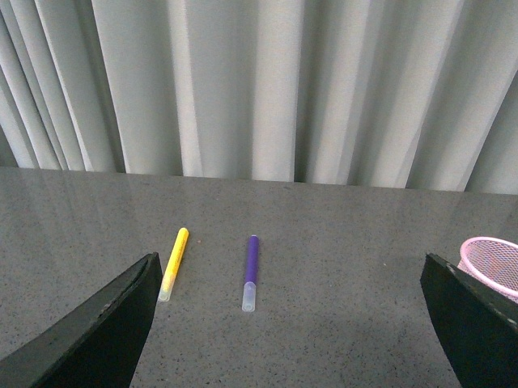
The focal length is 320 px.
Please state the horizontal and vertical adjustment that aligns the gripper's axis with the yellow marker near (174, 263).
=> 0.12 m left and 0.22 m down
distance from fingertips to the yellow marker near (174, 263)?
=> 0.36 m
